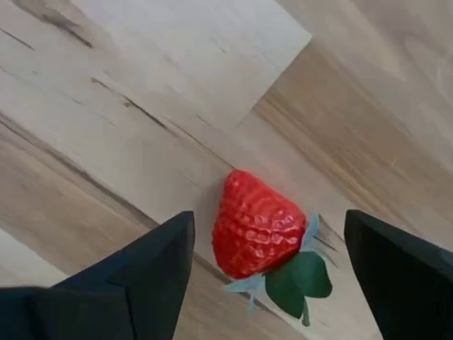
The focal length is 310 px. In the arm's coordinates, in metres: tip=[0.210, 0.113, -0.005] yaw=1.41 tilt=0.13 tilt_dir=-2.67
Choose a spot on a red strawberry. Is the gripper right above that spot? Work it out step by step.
Red strawberry: at (260, 221)
Going straight down, the gripper lands at: (273, 224)
Error right in the picture ≈ -0.004 m
Error up in the picture ≈ 0.008 m
Picture right, in the arm's axes = (cos(yaw), sin(yaw)) = (cos(1.41), sin(1.41)) = (0.160, 0.987)
Picture up, in the arm's axes = (-sin(yaw), cos(yaw)) = (-0.987, 0.160)
Move = error right × picture right + error up × picture up = -0.004 × (0.160, 0.987) + 0.008 × (-0.987, 0.160) = (-0.009, -0.003) m
Target = tip + move = (0.210, 0.113) + (-0.009, -0.003) = (0.201, 0.110) m
Distance to move = √((-0.009)² + (-0.003)²) = 0.009 m
Lined up (within 0.02 m)? 0.009 < 0.02, so yes
